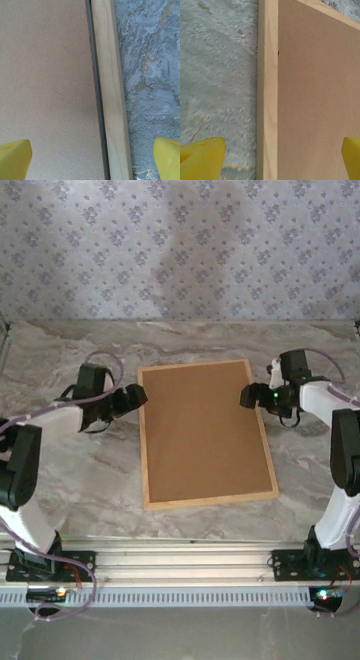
measured depth of the backing board @ [336, 94]:
0.200 m
left or right the backing board @ [336, 94]:
right
